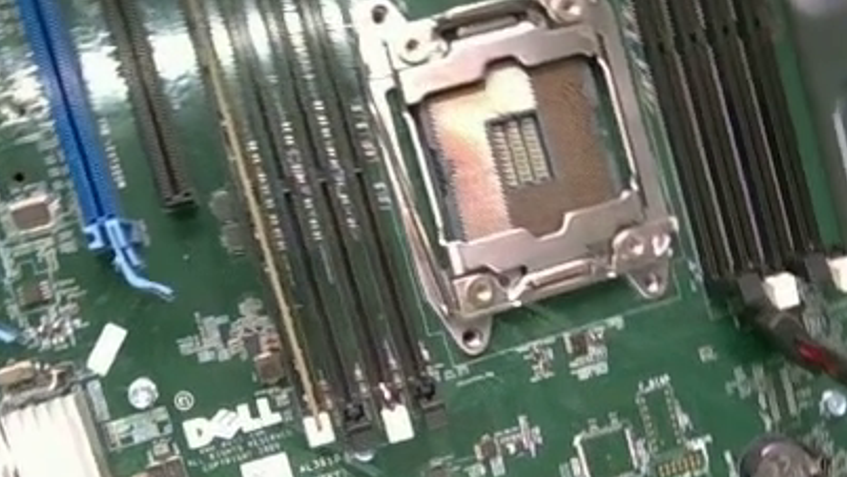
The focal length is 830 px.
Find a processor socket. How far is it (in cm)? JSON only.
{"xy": [503, 99], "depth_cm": 23.4}
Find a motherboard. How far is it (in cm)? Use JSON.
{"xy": [331, 194], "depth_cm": 22.8}
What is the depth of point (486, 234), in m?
0.234
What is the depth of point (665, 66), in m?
0.238
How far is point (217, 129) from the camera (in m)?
0.227
